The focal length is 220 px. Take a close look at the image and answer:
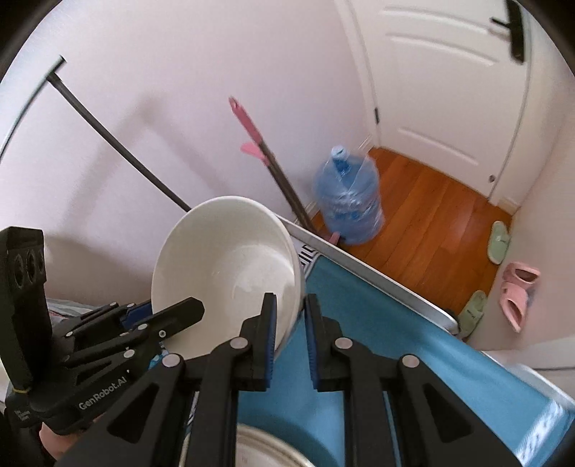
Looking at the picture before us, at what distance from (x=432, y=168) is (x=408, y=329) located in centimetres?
110.2

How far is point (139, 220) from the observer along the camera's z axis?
488 millimetres

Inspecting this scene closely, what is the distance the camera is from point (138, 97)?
321 millimetres

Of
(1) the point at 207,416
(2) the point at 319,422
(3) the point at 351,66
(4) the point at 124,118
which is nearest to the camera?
(1) the point at 207,416

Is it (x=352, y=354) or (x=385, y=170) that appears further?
(x=385, y=170)

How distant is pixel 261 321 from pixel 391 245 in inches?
34.57

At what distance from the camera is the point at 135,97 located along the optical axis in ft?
1.04

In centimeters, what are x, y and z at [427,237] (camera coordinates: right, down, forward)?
(59.6, -3.2, 80.1)

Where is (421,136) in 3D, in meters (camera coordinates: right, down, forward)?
(0.635, -0.513, 0.812)

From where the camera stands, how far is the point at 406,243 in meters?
0.83

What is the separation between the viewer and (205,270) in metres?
0.17

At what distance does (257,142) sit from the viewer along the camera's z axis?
0.38 meters

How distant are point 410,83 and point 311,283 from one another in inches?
36.52

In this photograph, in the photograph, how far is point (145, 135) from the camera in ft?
1.28

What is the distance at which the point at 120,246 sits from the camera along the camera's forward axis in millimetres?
473

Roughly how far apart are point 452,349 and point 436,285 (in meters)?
0.73

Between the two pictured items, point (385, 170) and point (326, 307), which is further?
point (385, 170)
